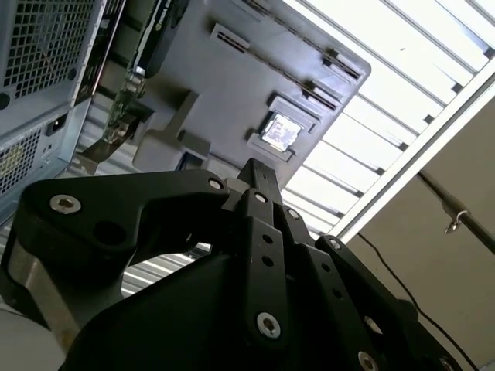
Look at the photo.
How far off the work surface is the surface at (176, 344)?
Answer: 30.2 centimeters
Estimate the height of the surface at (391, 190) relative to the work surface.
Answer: 0.0 centimeters
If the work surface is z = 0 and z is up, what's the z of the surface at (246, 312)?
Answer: 29.6 centimeters
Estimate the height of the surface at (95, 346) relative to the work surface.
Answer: 30.7 centimeters
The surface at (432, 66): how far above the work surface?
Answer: 0.0 centimeters
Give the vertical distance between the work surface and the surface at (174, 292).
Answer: 29.0 centimeters
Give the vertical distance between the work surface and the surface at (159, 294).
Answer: 29.2 centimeters
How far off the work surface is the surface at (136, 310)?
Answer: 29.8 centimeters
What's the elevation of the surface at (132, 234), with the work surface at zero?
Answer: 28.1 centimeters
